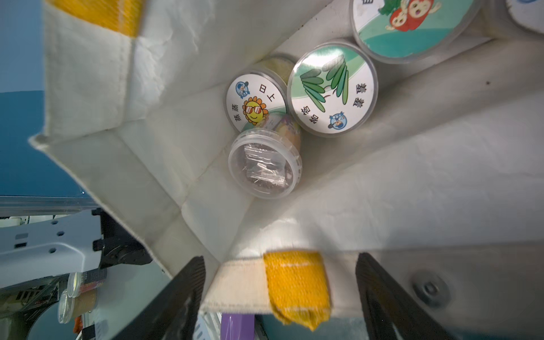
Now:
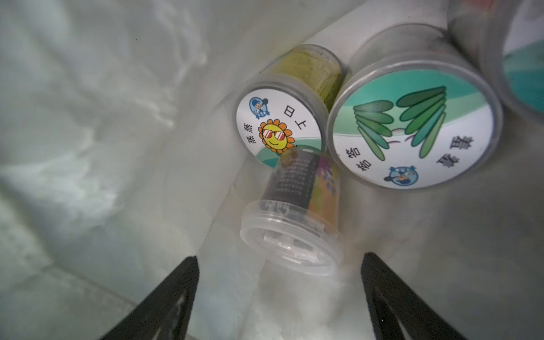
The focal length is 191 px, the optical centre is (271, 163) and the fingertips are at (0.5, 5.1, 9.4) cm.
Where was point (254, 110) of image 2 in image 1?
[239, 92]
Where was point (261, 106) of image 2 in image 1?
[244, 88]
